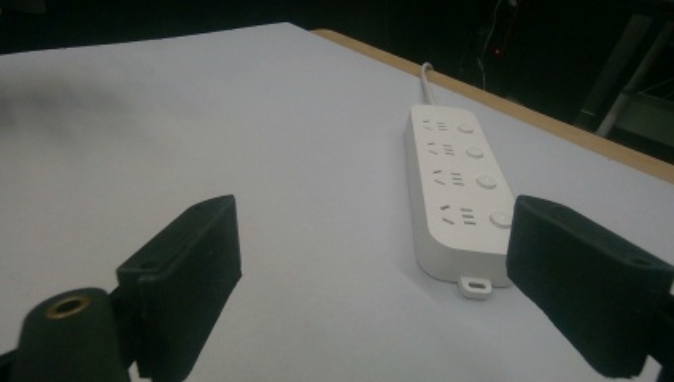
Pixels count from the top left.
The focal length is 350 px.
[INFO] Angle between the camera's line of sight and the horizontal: 39 degrees
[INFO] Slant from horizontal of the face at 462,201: 0 degrees
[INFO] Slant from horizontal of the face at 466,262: 85 degrees
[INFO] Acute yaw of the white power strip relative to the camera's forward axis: 1 degree
